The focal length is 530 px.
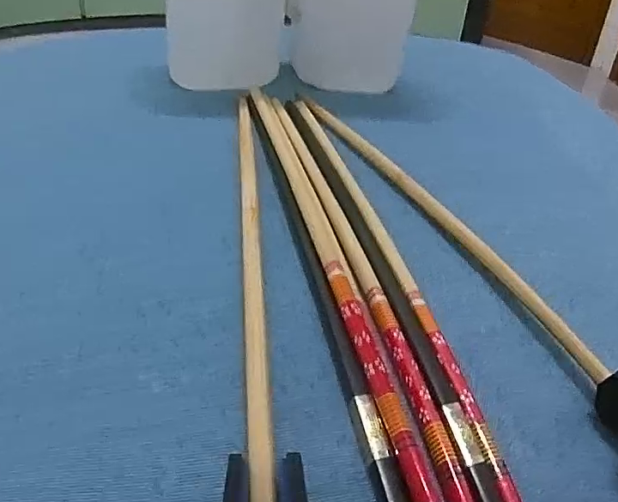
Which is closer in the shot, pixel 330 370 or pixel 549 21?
pixel 330 370

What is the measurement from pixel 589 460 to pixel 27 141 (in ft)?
0.908

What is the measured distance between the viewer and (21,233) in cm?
18.3

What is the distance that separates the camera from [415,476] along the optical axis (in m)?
0.120

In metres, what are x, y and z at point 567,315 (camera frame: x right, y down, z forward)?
(0.102, 0.022, 0.188)

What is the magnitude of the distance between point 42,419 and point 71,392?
0.039 ft

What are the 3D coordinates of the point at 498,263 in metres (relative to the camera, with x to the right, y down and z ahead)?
(0.073, 0.003, 0.195)

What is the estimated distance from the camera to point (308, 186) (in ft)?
0.697

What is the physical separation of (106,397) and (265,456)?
4.8 centimetres

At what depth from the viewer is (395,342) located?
0.158 m

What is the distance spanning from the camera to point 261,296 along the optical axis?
16.7cm

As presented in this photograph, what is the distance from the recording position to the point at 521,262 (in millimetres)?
208

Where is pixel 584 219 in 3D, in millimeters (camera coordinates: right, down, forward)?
(142, -21, 245)

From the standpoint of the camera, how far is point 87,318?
0.155 meters

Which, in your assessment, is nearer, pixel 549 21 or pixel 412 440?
pixel 412 440

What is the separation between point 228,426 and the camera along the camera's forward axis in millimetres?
134

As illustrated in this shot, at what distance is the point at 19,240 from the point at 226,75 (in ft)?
0.518

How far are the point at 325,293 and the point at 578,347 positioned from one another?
0.092 metres

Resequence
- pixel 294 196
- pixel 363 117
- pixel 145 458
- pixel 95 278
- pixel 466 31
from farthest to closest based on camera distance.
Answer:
pixel 466 31 → pixel 363 117 → pixel 294 196 → pixel 95 278 → pixel 145 458

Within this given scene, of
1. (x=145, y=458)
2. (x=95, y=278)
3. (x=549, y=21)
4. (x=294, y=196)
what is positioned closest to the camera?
(x=145, y=458)

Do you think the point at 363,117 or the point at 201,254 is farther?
the point at 363,117

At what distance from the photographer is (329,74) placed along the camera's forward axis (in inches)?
11.96

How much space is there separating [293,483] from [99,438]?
0.185 feet
